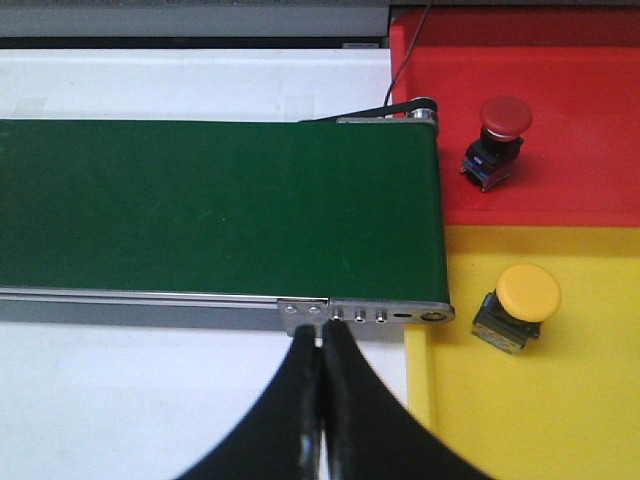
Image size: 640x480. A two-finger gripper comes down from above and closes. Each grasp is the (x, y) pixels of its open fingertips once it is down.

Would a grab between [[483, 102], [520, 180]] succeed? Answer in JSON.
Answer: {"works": true}

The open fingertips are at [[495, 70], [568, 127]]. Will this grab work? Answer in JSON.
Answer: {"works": false, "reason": "misses"}

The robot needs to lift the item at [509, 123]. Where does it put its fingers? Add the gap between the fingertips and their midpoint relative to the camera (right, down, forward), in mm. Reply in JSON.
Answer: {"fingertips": [[460, 128], [535, 151]], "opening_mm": 61, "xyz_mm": [145, -71, 398]}

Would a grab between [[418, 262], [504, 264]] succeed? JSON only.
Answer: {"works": false, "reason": "slips"}

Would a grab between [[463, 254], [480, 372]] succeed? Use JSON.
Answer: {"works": false, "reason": "slips"}

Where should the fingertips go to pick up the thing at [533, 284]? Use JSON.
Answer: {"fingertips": [[477, 281], [556, 338]]}

